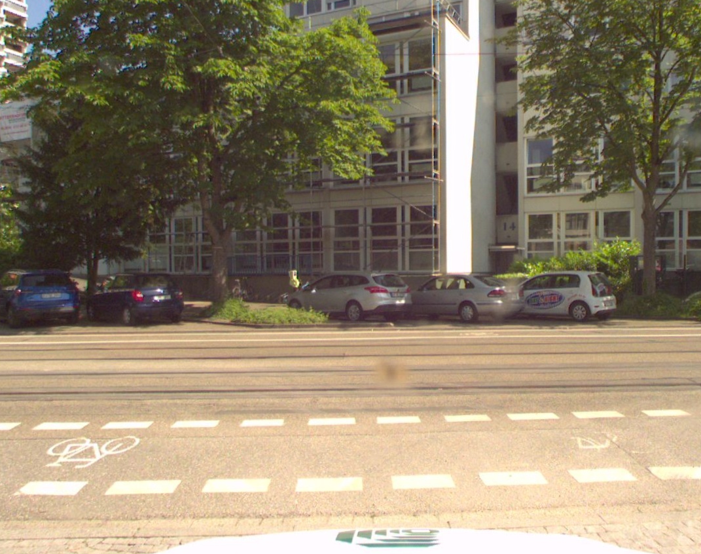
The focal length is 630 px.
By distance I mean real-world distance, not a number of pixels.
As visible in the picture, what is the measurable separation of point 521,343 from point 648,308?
28.5 ft

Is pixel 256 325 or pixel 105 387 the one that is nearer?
pixel 105 387

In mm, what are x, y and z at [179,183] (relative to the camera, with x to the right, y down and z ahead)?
(-6181, -3340, 23480)

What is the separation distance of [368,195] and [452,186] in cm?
369

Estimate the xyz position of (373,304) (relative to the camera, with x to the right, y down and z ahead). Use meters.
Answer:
(0.66, 0.75, 17.68)

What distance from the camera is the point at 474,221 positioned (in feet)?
97.4

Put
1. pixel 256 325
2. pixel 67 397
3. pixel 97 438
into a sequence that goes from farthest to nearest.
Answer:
1. pixel 256 325
2. pixel 67 397
3. pixel 97 438

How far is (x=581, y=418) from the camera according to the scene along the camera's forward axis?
21.0 feet

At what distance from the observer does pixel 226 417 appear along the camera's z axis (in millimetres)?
6849

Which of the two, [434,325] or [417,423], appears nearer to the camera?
[417,423]

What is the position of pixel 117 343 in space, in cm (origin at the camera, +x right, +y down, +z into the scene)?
(-502, 143, 1400)

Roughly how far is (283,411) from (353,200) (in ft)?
70.8

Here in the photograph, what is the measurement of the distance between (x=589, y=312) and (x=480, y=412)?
12273 mm

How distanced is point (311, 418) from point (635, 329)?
11.7m

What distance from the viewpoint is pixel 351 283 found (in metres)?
18.4

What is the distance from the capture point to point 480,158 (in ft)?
100

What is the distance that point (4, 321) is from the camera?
66.3 ft

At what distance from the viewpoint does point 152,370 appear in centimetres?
992

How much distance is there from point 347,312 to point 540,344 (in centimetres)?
727

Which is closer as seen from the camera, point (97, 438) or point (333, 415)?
point (97, 438)

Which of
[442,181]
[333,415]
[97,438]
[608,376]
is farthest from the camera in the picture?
[442,181]

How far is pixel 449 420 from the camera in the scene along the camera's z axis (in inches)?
254

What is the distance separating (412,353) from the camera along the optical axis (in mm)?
11442
